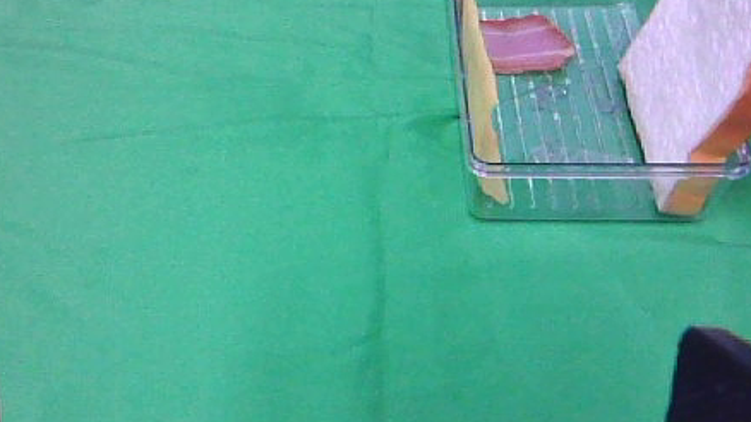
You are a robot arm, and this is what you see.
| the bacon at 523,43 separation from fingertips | 428 mm. |
